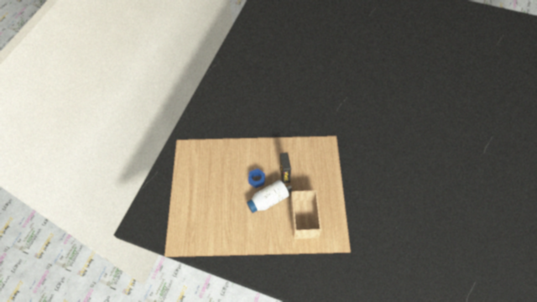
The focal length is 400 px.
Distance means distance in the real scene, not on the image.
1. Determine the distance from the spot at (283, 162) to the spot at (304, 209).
about 12.5 cm
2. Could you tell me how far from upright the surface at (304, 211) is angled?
about 90°
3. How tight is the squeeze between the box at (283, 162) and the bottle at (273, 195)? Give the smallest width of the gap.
about 1.0 cm
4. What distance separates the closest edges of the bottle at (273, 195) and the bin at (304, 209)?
about 0.7 cm
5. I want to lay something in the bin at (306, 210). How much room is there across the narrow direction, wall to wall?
about 5.2 cm
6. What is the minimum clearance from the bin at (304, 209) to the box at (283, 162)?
about 4.7 cm
